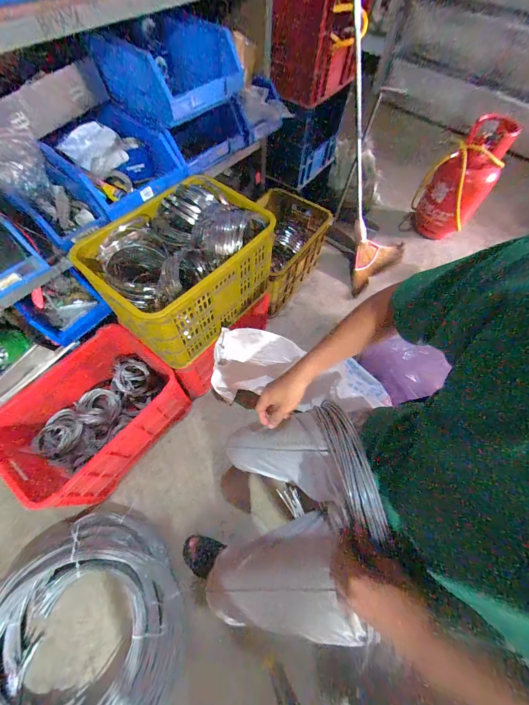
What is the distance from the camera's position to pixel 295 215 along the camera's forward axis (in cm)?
149.2

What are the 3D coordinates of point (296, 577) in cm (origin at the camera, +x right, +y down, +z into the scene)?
(5.2, 36.8, 45.0)

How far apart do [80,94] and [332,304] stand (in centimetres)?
132.0

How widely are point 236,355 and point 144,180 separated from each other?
25.62 inches

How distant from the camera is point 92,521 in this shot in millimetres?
965

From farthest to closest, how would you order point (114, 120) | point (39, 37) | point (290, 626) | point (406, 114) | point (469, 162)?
point (406, 114) > point (469, 162) > point (114, 120) > point (39, 37) > point (290, 626)

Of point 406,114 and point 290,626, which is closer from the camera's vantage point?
point 290,626

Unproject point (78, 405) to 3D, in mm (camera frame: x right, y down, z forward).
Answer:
(-726, 206, 1069)

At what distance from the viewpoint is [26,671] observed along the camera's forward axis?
81.0cm

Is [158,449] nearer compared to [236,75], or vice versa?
[236,75]

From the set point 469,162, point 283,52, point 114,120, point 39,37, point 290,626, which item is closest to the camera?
point 290,626

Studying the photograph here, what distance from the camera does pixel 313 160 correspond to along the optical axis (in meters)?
1.438

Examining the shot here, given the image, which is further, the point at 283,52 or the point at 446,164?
the point at 446,164

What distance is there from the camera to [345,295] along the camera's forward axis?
1.591 metres

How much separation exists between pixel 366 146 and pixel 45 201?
5.238 ft

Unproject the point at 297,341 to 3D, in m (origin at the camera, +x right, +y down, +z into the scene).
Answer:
(0.184, -0.061, 1.545)

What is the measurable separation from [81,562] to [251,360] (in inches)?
33.05

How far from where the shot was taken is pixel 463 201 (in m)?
1.529

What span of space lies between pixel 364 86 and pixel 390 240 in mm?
794

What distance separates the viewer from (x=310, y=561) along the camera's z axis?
1.495ft

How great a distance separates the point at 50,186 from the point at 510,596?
4.195ft

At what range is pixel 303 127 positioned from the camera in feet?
3.977

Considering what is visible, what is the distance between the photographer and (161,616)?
2.868 feet
